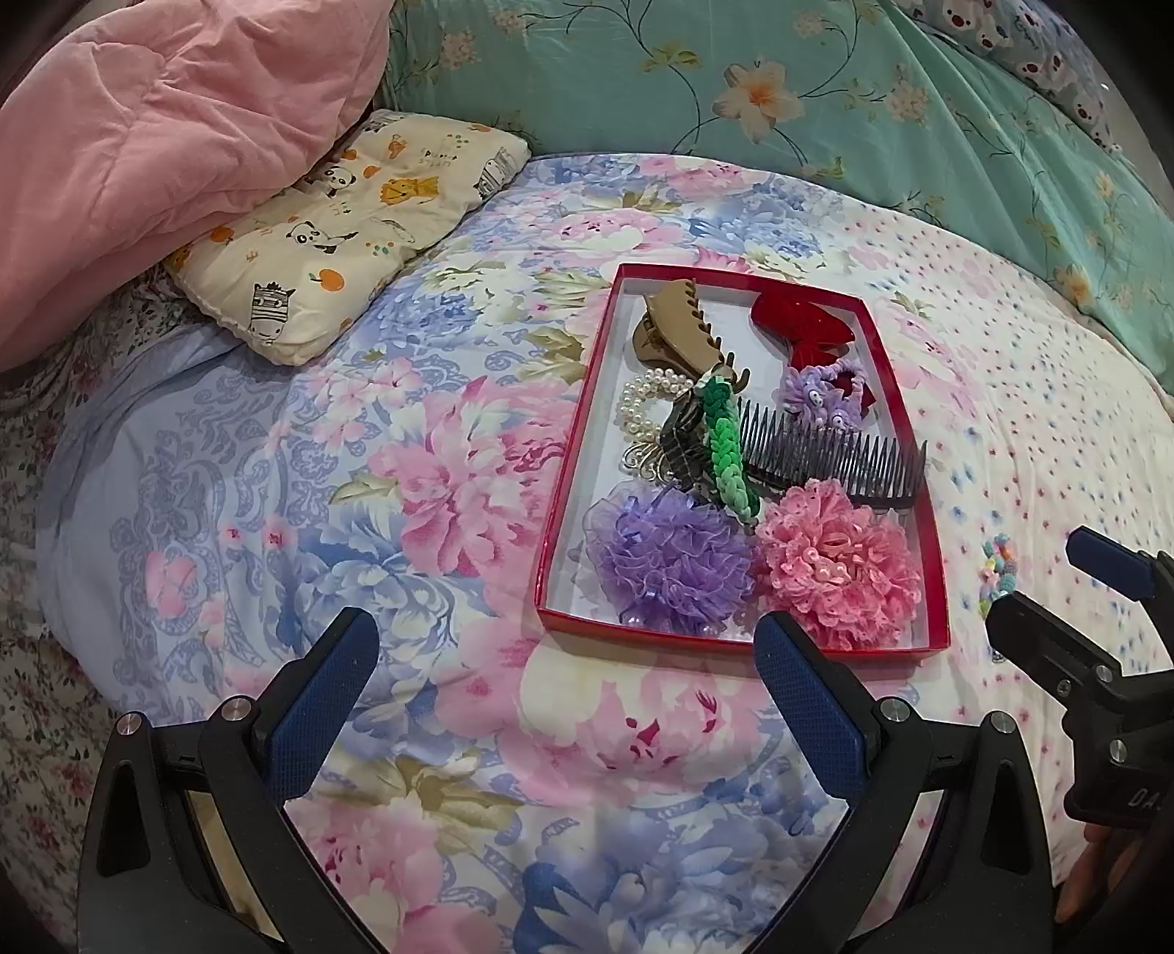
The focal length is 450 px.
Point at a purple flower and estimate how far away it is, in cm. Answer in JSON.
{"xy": [670, 558], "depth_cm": 19.9}
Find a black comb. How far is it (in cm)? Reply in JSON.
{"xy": [878, 472], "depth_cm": 20.7}
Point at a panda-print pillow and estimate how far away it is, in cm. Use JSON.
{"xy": [287, 276], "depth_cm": 31.5}
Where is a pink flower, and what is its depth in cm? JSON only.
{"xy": [478, 478], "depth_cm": 26.0}
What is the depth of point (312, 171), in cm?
40.9
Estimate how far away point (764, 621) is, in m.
0.103
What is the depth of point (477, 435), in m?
0.278
